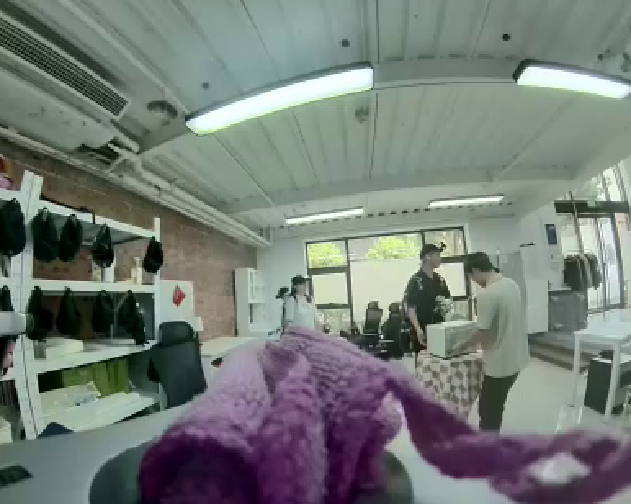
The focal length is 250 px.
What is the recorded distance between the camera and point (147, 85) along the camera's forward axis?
1.498m

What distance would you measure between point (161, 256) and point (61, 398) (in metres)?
1.250

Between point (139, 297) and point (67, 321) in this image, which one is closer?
point (67, 321)

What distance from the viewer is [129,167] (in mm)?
1932

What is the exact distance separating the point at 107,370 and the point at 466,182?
4.903 m

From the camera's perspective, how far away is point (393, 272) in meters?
5.873

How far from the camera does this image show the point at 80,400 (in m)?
0.876

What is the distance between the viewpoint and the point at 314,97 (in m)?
1.562

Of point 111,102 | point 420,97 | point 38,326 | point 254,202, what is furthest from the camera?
point 254,202

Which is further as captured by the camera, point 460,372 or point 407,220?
point 407,220

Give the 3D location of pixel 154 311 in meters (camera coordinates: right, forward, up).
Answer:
(-1.272, 1.663, -0.472)

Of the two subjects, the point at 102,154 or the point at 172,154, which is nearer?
the point at 102,154

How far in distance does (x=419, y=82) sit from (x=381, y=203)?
11.347 ft

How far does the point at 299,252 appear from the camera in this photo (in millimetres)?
6026

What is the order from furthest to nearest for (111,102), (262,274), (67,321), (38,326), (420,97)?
(262,274), (420,97), (111,102), (67,321), (38,326)

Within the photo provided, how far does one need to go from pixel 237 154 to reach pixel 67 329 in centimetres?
250.0

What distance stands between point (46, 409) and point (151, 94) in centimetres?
240.3

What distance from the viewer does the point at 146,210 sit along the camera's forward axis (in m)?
2.519

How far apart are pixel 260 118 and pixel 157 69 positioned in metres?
1.045

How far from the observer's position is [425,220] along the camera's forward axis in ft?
18.996

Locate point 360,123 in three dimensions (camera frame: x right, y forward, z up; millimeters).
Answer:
(495, 2475, 1306)

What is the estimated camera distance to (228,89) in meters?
1.776

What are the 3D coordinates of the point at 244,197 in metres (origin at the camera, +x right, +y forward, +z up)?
(-1.159, 4.001, 0.936)
